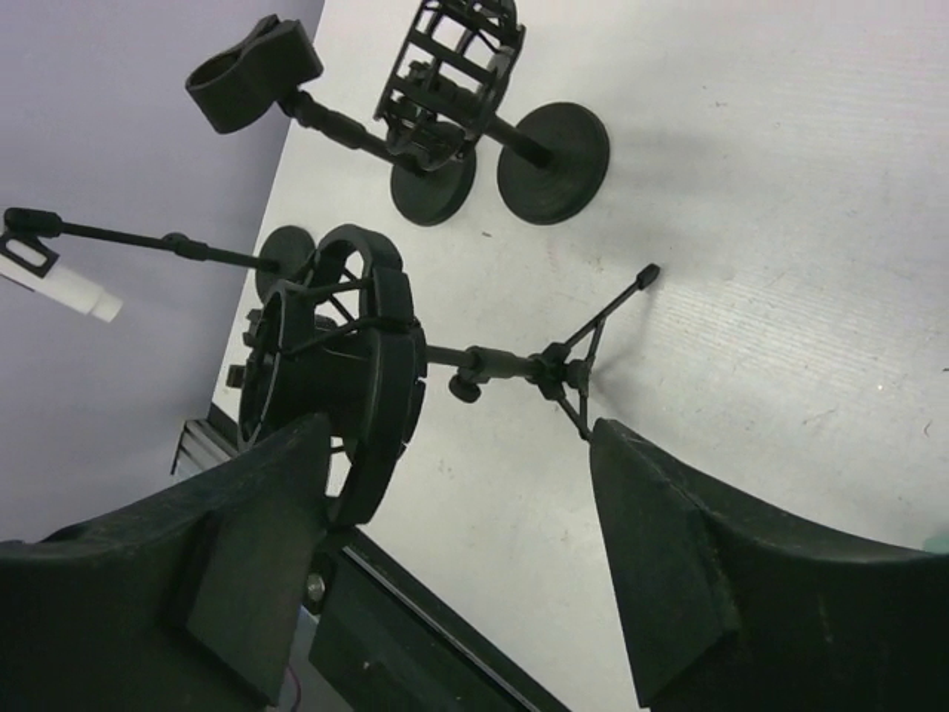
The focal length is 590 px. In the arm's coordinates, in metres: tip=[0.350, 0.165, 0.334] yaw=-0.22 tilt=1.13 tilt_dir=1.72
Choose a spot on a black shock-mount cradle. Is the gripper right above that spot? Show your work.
Black shock-mount cradle: at (555, 156)
Going straight down, the gripper lands at: (749, 432)
Gap right in the picture ≈ -0.140 m
Gap up in the picture ≈ 0.242 m
Picture right, in the arm's axes = (cos(yaw), sin(yaw)) = (cos(-0.22), sin(-0.22)) = (0.976, -0.218)
Picture up, in the arm's axes = (-sin(yaw), cos(yaw)) = (0.218, 0.976)
Move = gap right × picture right + gap up × picture up = -0.140 × (0.976, -0.218) + 0.242 × (0.218, 0.976) = (-0.084, 0.267) m
New position = tip + move = (0.350, 0.165) + (-0.084, 0.267) = (0.266, 0.432) m
Length of the move = √((-0.084)² + 0.267²) = 0.280 m
Lined up (within 0.02 m)? 0.280 ≥ 0.02, so no
